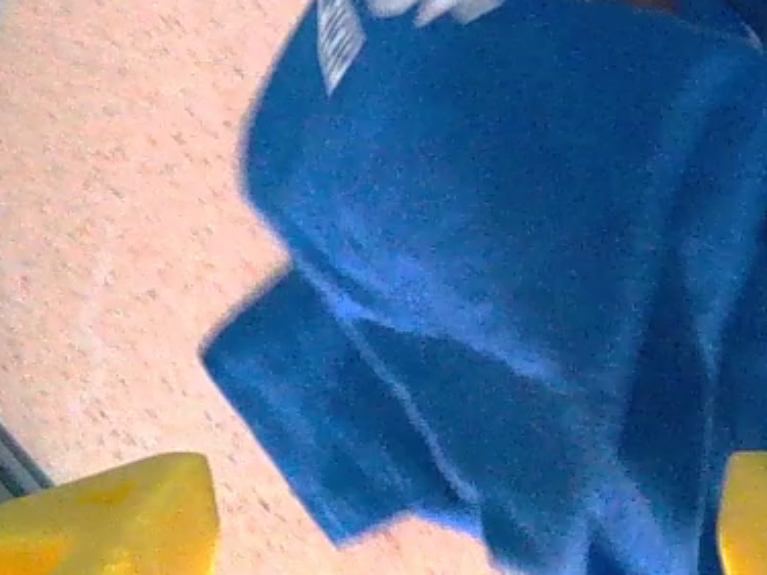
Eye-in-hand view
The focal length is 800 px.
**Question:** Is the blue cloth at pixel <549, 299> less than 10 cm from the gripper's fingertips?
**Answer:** Yes

